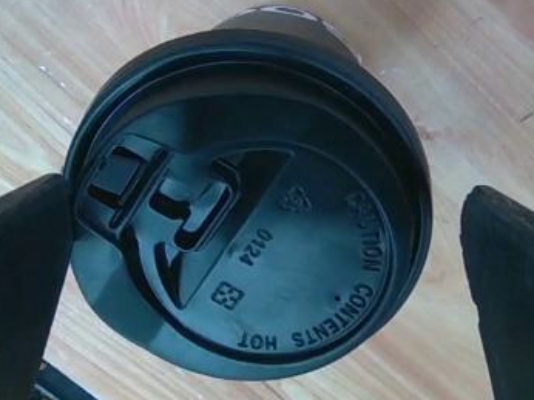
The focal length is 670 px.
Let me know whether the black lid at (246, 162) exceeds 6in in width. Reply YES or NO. NO
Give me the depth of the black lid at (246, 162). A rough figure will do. around 5in
